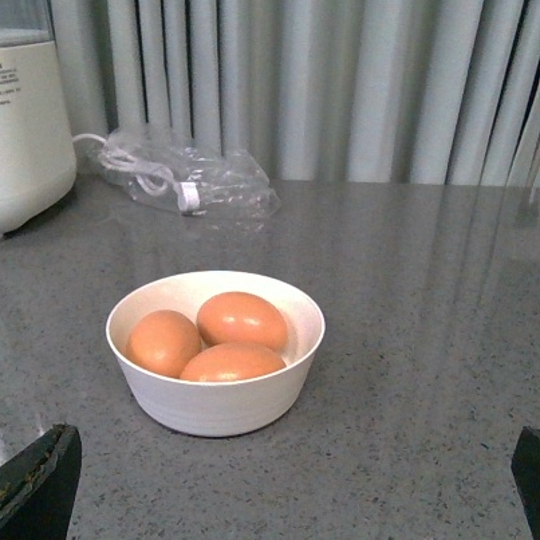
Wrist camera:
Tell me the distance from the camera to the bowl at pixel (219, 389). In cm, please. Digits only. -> 24.7
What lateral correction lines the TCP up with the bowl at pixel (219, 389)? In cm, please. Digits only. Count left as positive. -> +2.0
